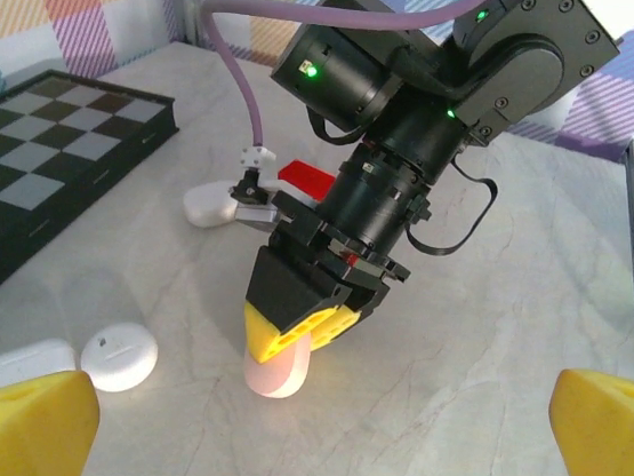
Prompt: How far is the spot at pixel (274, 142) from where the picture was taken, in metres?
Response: 0.544

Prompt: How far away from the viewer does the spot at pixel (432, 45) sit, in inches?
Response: 10.5

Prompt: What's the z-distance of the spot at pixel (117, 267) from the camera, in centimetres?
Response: 38.5

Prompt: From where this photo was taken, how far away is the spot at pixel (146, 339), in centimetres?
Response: 31.6

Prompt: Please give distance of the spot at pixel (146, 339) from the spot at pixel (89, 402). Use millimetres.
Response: 231

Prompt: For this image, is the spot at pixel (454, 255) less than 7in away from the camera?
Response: No.

